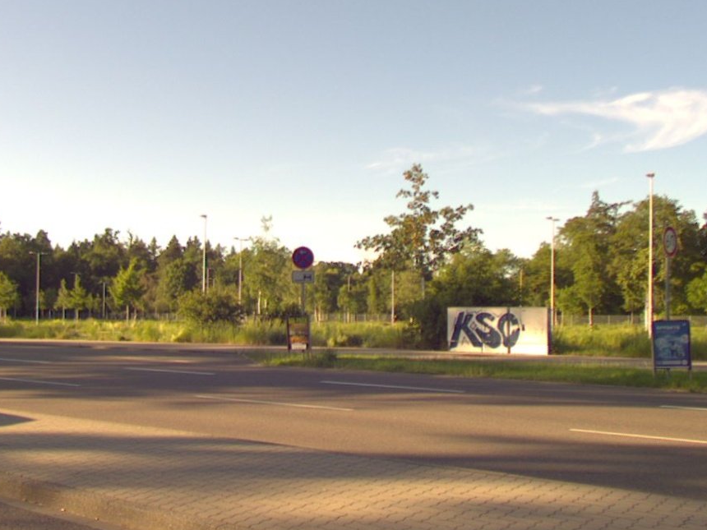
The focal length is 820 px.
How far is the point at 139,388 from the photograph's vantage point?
14.7 metres

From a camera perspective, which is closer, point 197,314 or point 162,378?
point 162,378

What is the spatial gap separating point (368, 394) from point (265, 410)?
3032 millimetres

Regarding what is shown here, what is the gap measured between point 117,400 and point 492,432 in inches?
241

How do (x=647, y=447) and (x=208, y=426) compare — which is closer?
(x=647, y=447)

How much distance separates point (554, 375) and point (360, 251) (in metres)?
12.3

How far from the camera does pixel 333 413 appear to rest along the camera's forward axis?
36.8 ft

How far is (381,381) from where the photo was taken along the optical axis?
16.9m

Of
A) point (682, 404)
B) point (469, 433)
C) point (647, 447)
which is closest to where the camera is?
point (647, 447)

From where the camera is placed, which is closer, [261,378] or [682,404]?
[682,404]

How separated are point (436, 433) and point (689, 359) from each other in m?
8.92

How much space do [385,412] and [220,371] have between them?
28.6 ft

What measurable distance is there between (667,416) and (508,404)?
7.03 feet

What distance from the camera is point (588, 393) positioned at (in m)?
15.1

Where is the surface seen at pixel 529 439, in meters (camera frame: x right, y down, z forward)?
(1.85, 1.82, 9.13)

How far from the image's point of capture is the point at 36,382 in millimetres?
15932

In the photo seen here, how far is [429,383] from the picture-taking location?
1689cm

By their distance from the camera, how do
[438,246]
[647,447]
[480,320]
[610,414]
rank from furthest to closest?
[438,246] > [480,320] > [610,414] > [647,447]

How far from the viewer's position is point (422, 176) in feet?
95.7

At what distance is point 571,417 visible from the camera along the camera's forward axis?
11.2m

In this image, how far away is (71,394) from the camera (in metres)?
13.8

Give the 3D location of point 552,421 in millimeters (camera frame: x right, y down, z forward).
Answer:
(2484, 1930, 10880)

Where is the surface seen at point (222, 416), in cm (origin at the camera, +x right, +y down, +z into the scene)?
(-174, 194, 1070)
